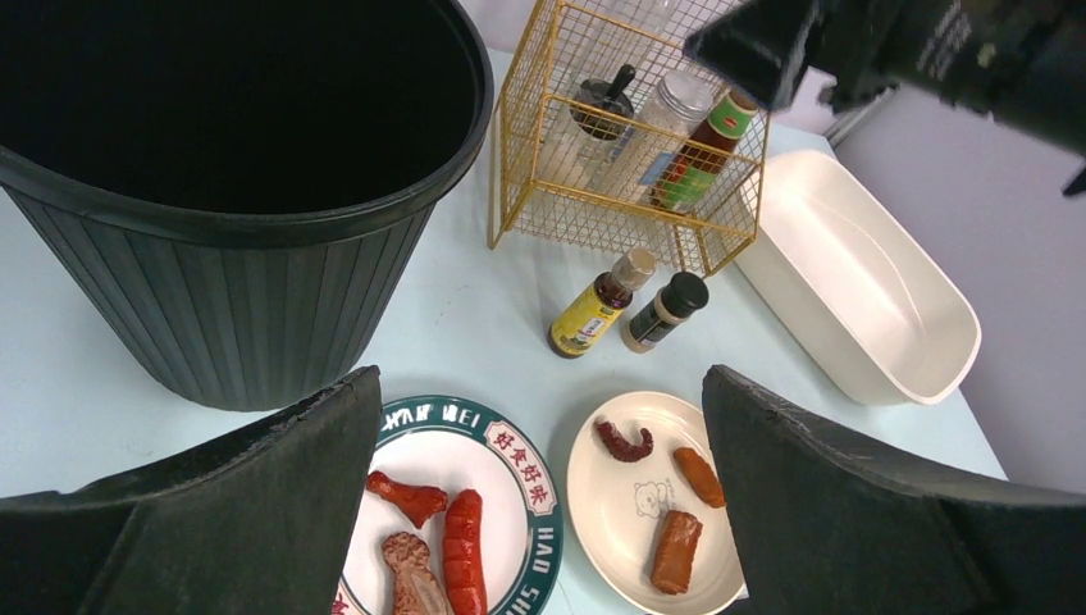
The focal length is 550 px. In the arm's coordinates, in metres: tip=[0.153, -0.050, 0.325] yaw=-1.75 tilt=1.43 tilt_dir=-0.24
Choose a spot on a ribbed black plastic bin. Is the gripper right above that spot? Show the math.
Ribbed black plastic bin: at (242, 137)
Going straight down, the gripper lands at: (386, 546)
Error right in the image ≈ -0.155 m
Error up in the image ≈ 0.260 m
Image right, in the arm's axes = (cos(yaw), sin(yaw)) = (cos(-1.75), sin(-1.75)) = (-0.178, -0.984)
Image up, in the arm's axes = (-sin(yaw), cos(yaw)) = (0.984, -0.178)
Move = error right * image right + error up * image up = -0.155 * (-0.178, -0.984) + 0.260 * (0.984, -0.178) = (0.283, 0.106) m
Target = tip + move = (0.153, -0.050) + (0.283, 0.106) = (0.436, 0.056) m
Length of the move = sqrt(0.283^2 + 0.106^2) = 0.302 m
Lined up (within 0.02 m)? 0.302 >= 0.02, so no
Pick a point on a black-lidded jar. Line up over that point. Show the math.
Black-lidded jar: at (680, 300)
Going straight down, the gripper lands at: (386, 546)
Error right in the image ≈ 0.229 m
Error up in the image ≈ 0.215 m
Image right, in the arm's axes = (cos(yaw), sin(yaw)) = (cos(-1.75), sin(-1.75)) = (-0.178, -0.984)
Image up, in the arm's axes = (-sin(yaw), cos(yaw)) = (0.984, -0.178)
Move = error right * image right + error up * image up = 0.229 * (-0.178, -0.984) + 0.215 * (0.984, -0.178) = (0.171, -0.264) m
Target = tip + move = (0.153, -0.050) + (0.171, -0.264) = (0.324, -0.314) m
Length of the move = sqrt(0.171^2 + (-0.264)^2) = 0.315 m
Lined up before moving (within 0.02 m)? 0.315 >= 0.02, so no
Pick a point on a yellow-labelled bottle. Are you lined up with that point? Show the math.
Yellow-labelled bottle: at (593, 310)
Going straight down, the gripper lands at: (386, 546)
Error right in the image ≈ 0.143 m
Error up in the image ≈ 0.192 m
Image right, in the arm's axes = (cos(yaw), sin(yaw)) = (cos(-1.75), sin(-1.75)) = (-0.178, -0.984)
Image up, in the arm's axes = (-sin(yaw), cos(yaw)) = (0.984, -0.178)
Move = error right * image right + error up * image up = 0.143 * (-0.178, -0.984) + 0.192 * (0.984, -0.178) = (0.163, -0.175) m
Target = tip + move = (0.153, -0.050) + (0.163, -0.175) = (0.316, -0.225) m
Length of the move = sqrt(0.163^2 + (-0.175)^2) = 0.239 m
Lined up (within 0.02 m)? 0.239 >= 0.02, so no
